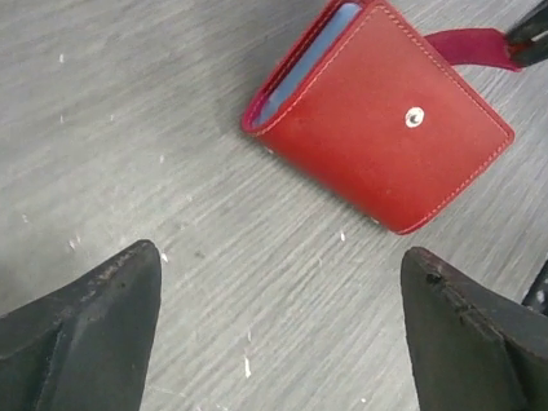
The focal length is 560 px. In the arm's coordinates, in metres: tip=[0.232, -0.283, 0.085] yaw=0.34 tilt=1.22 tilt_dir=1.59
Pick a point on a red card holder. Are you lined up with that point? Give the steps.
Red card holder: pixel (381, 124)
Spot straight below the gripper: (151, 273)
Error right in the image ≈ 0.078 m
Error up in the image ≈ 0.062 m
Image right, in the arm's axes = (cos(yaw), sin(yaw)) = (cos(0.34), sin(0.34)) = (0.943, 0.333)
Image up, in the arm's axes = (-sin(yaw), cos(yaw)) = (-0.333, 0.943)
Move = error right × image right + error up × image up = 0.078 × (0.943, 0.333) + 0.062 × (-0.333, 0.943) = (0.053, 0.084) m
New position = tip + move = (0.232, -0.283) + (0.053, 0.084) = (0.285, -0.199) m
Distance to move = √(0.053² + 0.084²) = 0.099 m
Lined up (within 0.02 m)? 0.099 ≥ 0.02, so no
